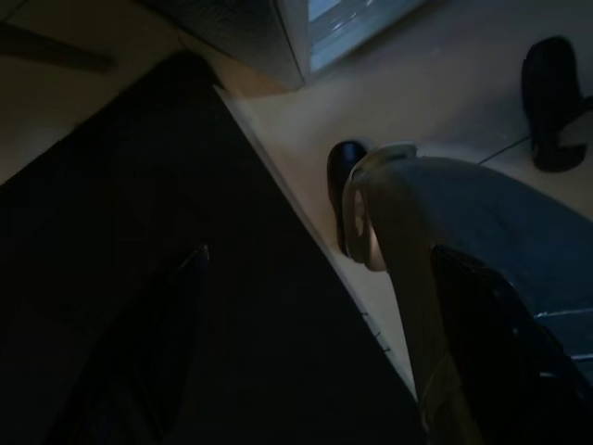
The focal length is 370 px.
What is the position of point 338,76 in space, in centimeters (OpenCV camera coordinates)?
(6.3, -21.7, 54.7)

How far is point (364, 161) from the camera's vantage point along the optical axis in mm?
312

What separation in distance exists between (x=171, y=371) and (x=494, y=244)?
0.104m

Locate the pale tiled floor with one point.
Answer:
(435, 103)

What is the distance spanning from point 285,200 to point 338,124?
5.69 inches

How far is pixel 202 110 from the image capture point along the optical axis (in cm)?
57.2

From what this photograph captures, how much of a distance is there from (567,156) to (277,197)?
43.1cm

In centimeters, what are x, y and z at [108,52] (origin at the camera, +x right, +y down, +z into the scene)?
(-28.6, -26.0, 56.0)

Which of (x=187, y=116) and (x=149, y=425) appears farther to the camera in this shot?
(x=187, y=116)

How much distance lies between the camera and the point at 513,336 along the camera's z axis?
69 mm

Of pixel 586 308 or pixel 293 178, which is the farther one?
pixel 293 178

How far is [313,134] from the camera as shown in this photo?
581 millimetres

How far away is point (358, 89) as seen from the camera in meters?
0.553

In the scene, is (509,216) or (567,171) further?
(567,171)

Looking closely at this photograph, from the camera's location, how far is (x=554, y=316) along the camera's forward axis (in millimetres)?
96

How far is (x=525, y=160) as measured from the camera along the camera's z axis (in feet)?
1.853

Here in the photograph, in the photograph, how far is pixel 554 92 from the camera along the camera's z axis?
20.70 inches

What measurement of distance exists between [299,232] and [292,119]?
179 millimetres
